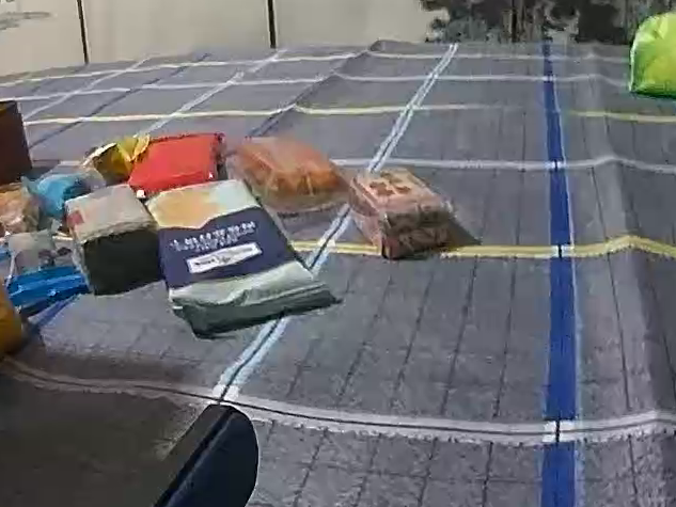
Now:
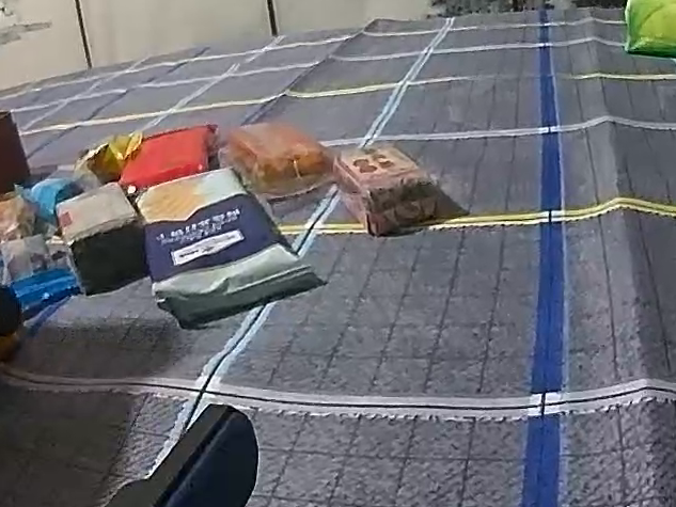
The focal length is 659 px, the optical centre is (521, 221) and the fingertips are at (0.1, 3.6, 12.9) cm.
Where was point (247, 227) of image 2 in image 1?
[263, 241]
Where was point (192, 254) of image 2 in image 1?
[209, 264]
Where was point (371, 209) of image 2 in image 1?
[386, 232]
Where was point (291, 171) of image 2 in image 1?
[304, 187]
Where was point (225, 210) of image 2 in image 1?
[240, 222]
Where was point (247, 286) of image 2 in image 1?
[264, 300]
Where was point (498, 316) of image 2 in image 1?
[511, 345]
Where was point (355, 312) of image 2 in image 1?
[370, 332]
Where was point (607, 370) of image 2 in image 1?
[618, 402]
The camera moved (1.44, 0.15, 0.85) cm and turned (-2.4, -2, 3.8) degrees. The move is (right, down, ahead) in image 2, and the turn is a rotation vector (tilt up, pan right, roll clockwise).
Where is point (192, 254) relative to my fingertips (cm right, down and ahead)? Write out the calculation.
In image 1: (209, 264)
Lens distortion: too large to triangulate
Estimated depth ≈ 23.0 cm
Right of the camera ≈ -12.6 cm
Down from the camera ≈ 1.3 cm
Offset = (right, down, depth) - fingertips = (-12.6, 1.3, 23.0) - (0.1, 3.6, 12.9) = (-12.7, -2.3, 10.1) cm
Is that point where the fingertips would close? no
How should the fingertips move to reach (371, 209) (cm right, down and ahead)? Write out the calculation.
In image 1: (386, 232)
Lens distortion: small
With the camera's turn undone = (386, 232) rotated by (2.4, 2, -3.8) degrees = (410, 213)
Parallax in x = 410 - 371 = 39 px
Pixels from centre = 410 - 521 = -111 px
Depth = (focal length * move right - pixels from centre * move ahead) / parallax = (659 * 1.44 - (-111) * 0.85) / 39 = (948.96 - (-94.35)) / 39 = 1043.31 / 39 = 26.8 cm
Right of the camera = (x - centre x) * depth / focal length = (371 - 521) * 26.8 / 659 = -6.1 cm
Down from the camera = (y - centre y) * depth / focal length = (209 - 221) * 26.8 / 659 = -0.5 cm
Offset = (right, down, depth) - fingertips = (-6.1, -0.5, 26.8) - (0.1, 3.6, 12.9) = (-6.2, -4.1, 13.9) cm
Is that point where the fingertips would close? no
